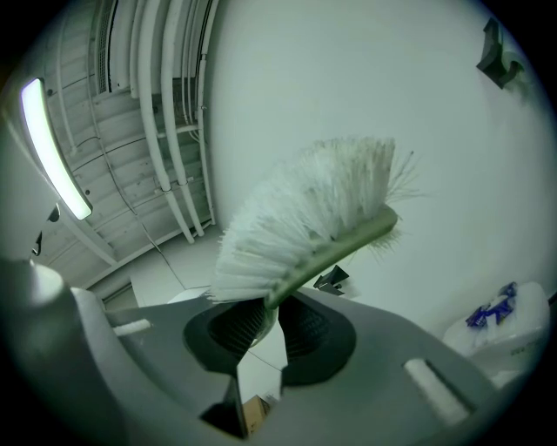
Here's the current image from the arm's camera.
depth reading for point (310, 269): 2.8 inches
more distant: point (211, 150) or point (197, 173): Point (197, 173)
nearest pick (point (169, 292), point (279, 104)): Point (279, 104)
